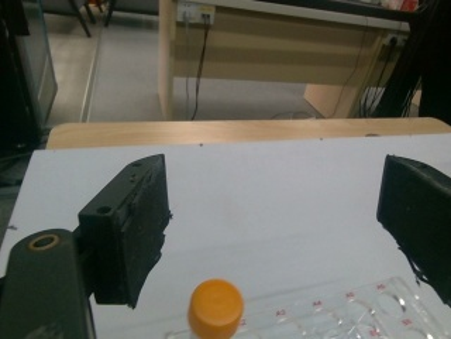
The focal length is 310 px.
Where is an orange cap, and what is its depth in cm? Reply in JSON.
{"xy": [216, 307], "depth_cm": 11.5}
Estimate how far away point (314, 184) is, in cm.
39.9
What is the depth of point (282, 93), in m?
2.56
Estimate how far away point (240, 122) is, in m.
0.55
